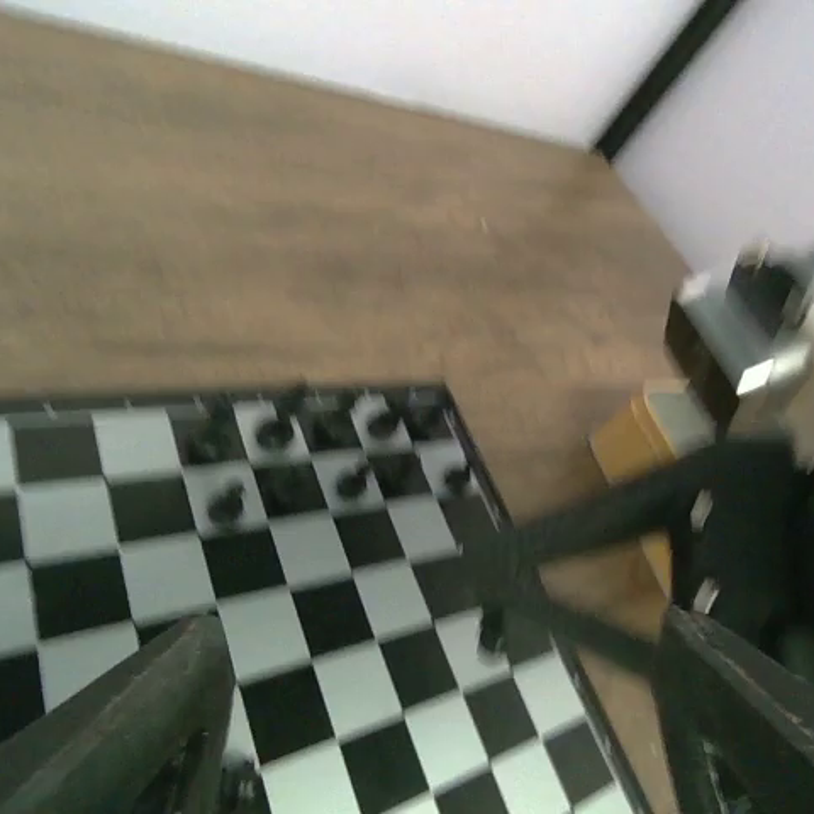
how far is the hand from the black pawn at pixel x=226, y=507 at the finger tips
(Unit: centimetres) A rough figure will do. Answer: Around 22 cm to the black pawn at pixel x=226, y=507.
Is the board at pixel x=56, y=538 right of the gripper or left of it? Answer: Should be left.
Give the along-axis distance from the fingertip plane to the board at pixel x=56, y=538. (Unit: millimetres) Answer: 138 mm.
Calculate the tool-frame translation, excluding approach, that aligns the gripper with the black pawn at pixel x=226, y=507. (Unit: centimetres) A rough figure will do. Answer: To line the gripper up with the black pawn at pixel x=226, y=507 in its own frame, it should move 9 cm to the left and 9 cm down.
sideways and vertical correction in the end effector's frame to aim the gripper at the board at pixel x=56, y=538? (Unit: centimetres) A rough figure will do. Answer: In the gripper frame, pointing the fingers straight at the board at pixel x=56, y=538 calls for a shift of 15 cm to the left and 8 cm down.
